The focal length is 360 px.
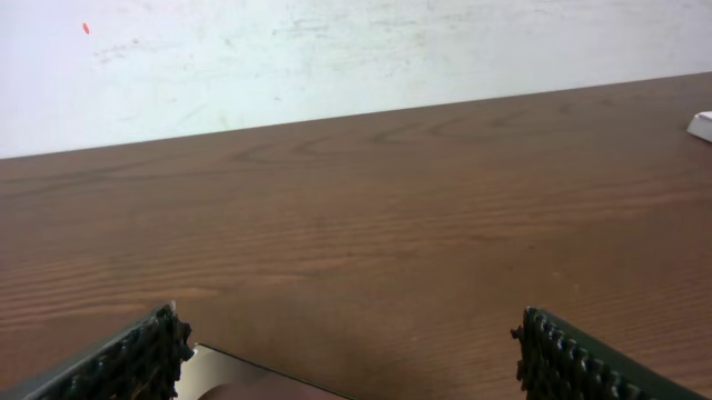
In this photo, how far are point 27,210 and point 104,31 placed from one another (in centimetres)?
24.8

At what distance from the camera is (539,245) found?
1.140ft

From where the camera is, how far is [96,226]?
1.294ft

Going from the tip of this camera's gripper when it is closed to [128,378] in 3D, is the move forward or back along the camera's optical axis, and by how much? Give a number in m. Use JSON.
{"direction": "back", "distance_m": 0.025}

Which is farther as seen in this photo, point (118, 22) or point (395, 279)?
point (118, 22)

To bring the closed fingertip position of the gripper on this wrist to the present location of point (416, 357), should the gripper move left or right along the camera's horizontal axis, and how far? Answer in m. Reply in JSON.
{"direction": "right", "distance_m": 0.042}

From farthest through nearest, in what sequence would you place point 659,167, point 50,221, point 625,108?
point 625,108 → point 659,167 → point 50,221

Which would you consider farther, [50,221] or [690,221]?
[50,221]

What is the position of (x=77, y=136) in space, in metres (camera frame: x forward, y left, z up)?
(0.540, 0.426, 0.097)

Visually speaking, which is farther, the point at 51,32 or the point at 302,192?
the point at 51,32

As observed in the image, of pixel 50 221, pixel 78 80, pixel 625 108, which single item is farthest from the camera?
pixel 625 108

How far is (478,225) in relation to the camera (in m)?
0.375

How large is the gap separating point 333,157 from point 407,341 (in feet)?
0.970

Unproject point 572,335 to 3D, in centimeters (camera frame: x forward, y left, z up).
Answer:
(7.7, -4.6, -2.9)

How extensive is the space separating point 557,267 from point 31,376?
0.423m

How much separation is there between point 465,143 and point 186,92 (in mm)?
420

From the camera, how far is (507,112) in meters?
0.609

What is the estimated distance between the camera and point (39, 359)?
26.7 centimetres

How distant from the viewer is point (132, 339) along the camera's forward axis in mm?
74

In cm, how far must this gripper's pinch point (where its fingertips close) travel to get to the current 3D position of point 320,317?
20.5

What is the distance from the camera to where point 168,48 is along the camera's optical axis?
50.2cm

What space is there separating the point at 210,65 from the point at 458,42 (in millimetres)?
392

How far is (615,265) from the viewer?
0.323 metres

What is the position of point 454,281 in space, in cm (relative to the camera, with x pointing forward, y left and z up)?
(31.5, -8.3, -7.1)

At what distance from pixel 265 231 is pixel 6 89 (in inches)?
17.36

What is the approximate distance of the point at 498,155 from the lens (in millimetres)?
492

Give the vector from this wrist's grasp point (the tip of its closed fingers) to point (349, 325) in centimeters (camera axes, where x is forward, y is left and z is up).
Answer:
(18.8, 0.6, -6.4)
